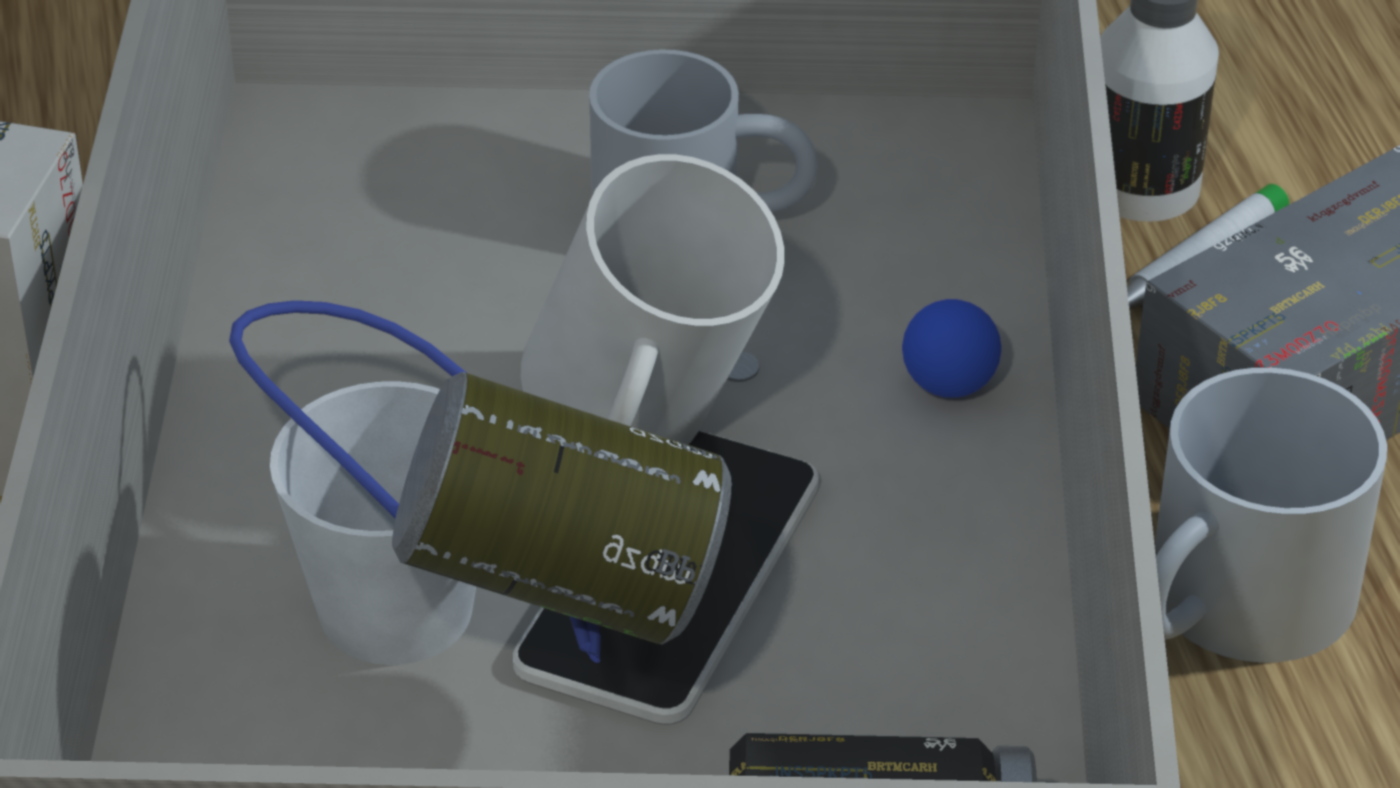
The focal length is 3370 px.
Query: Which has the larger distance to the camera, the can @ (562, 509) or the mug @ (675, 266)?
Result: The mug.
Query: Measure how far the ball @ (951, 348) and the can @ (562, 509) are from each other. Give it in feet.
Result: 0.9 feet.
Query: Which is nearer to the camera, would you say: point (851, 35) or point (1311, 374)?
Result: Point (1311, 374).
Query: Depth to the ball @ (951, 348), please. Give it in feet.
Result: 4.7 feet.
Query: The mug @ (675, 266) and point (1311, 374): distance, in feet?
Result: 0.9 feet.
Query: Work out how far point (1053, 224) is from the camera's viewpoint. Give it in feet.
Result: 4.9 feet.
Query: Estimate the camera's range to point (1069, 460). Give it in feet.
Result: 4.6 feet.
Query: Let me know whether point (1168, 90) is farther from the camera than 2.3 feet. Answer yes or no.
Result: Yes.
